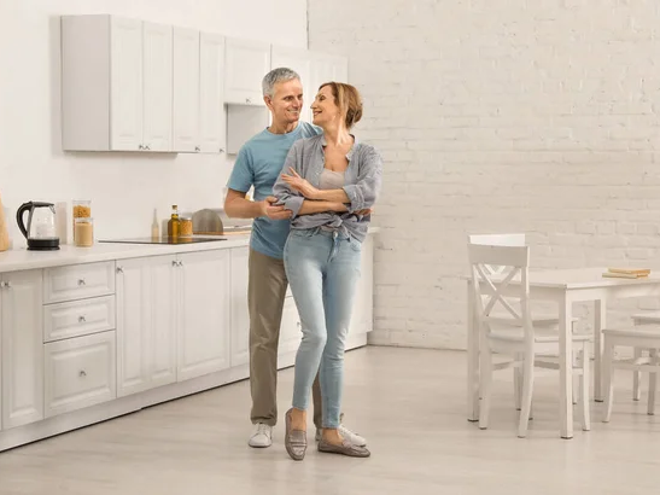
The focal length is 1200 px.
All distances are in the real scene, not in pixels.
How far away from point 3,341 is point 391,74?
13.3 feet

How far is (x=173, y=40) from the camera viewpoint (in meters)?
6.65

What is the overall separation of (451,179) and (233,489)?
4.03m

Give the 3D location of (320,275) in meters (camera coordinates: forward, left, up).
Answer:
(4.85, 0.04, -0.11)

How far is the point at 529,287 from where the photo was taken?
5.53 metres

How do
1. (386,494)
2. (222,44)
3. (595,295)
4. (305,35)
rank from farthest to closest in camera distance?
(305,35)
(222,44)
(595,295)
(386,494)

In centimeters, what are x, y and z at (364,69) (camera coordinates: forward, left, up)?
(843, -25, 125)

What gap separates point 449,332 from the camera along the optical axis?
8.25m

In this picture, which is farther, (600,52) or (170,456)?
(600,52)

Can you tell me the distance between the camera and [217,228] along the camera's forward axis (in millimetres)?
7176

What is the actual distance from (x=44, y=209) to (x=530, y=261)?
336 cm

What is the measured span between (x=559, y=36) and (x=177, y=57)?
257 centimetres

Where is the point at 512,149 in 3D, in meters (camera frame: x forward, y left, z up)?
(7.92, -1.21, 0.65)

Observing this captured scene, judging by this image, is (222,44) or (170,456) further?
(222,44)

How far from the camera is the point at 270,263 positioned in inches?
202

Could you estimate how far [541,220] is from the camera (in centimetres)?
786

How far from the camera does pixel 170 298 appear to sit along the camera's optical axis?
6.19 meters

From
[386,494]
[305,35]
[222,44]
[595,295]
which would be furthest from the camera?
[305,35]

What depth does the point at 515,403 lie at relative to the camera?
20.2 feet

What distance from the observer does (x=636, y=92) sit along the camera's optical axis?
752 cm

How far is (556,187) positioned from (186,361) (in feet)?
9.32

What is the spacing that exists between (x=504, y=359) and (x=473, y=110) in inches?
67.1

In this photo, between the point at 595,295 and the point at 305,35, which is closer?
the point at 595,295
